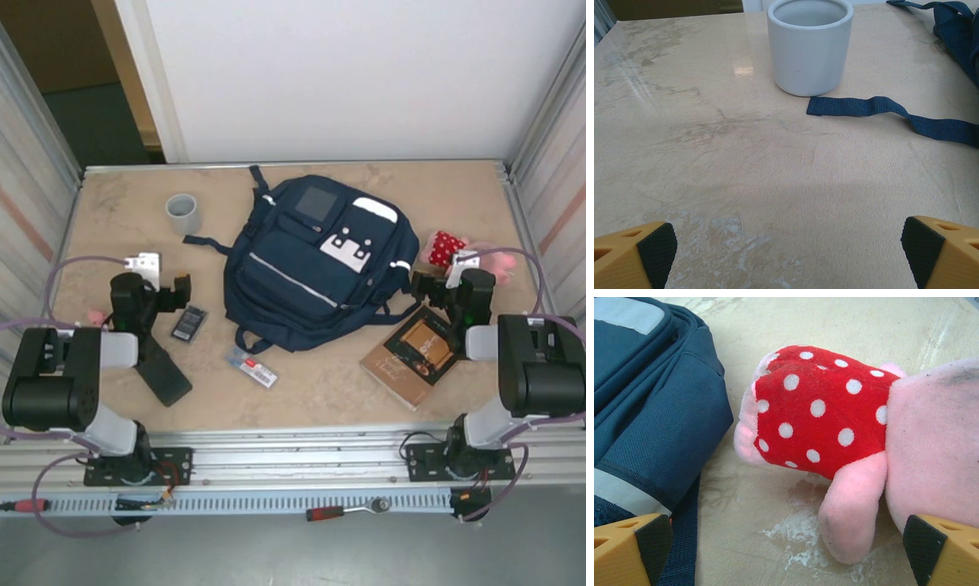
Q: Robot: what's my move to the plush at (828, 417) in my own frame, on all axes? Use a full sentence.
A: My fingers reach the plush at (828, 417) once I move 2.0 centimetres right, 3.1 centimetres up and 3.8 centimetres forward.
